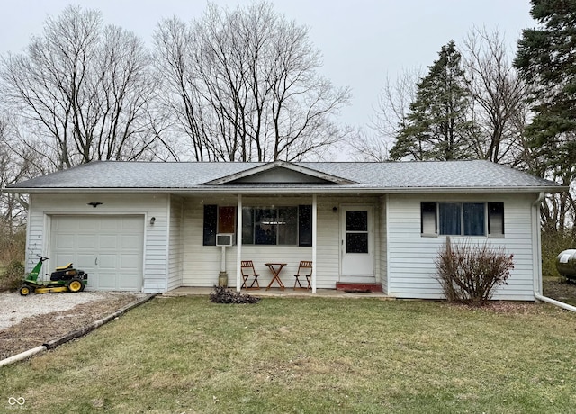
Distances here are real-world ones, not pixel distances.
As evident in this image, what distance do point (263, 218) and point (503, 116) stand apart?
13.9m

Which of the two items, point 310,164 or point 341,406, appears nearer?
point 341,406

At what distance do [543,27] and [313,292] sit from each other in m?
9.76

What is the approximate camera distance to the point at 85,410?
116 inches

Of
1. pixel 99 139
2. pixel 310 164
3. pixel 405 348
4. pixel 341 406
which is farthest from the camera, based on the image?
pixel 99 139

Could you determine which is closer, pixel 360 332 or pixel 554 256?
pixel 360 332

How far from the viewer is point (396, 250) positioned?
786cm

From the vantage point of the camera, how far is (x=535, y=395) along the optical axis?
10.6 feet

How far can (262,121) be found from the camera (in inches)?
831

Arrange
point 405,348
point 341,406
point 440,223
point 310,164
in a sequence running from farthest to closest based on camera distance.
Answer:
point 310,164 > point 440,223 > point 405,348 > point 341,406

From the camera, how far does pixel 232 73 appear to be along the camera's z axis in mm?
21234

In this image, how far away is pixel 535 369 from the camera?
3836 millimetres

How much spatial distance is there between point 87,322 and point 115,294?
2.46 metres

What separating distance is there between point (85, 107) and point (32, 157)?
149 inches

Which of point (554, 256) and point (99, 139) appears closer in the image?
point (554, 256)

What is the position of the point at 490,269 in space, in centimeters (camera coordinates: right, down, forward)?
(385, 119, 706)

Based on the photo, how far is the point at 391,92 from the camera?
807 inches

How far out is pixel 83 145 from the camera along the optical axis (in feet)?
65.7

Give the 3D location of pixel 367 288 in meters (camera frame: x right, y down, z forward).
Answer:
(1.80, 1.84, 8.37)

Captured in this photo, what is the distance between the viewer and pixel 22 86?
1892cm

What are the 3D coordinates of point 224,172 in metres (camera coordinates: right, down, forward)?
(-1.75, -0.95, 10.20)

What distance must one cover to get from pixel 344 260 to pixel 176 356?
5414 mm

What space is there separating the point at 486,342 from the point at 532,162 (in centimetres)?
1436
